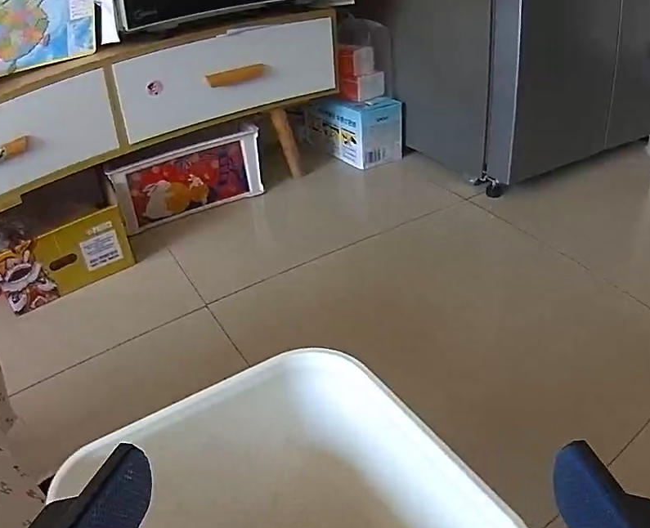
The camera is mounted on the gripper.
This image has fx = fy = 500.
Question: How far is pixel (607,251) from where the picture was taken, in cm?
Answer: 86.1 cm

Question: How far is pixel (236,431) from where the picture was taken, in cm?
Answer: 32.6 cm

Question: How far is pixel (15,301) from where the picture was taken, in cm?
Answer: 83.3 cm

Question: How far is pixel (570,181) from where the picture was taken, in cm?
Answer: 111.1 cm

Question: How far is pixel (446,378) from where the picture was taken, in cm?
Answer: 64.9 cm

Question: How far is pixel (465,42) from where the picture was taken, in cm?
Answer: 93.8 cm

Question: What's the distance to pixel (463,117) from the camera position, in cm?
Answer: 103.5 cm

